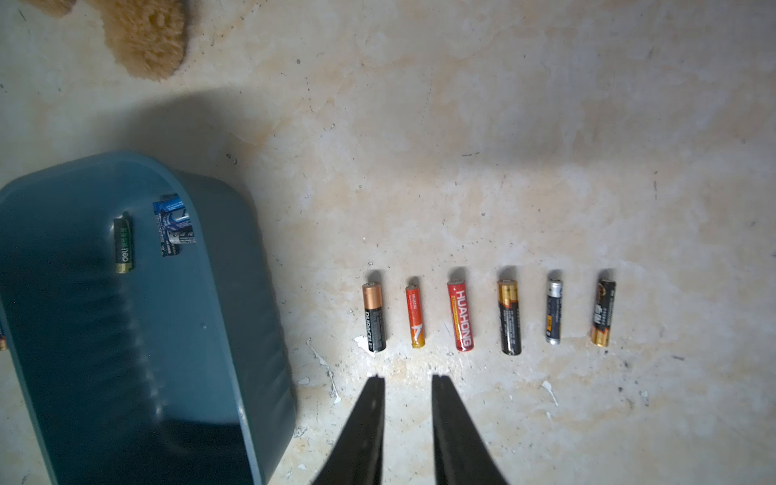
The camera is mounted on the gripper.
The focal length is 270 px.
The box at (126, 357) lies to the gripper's left.
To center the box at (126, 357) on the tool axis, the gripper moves 239 millimeters to the left and 103 millimeters down.
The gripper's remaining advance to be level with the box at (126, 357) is 104 millimeters.
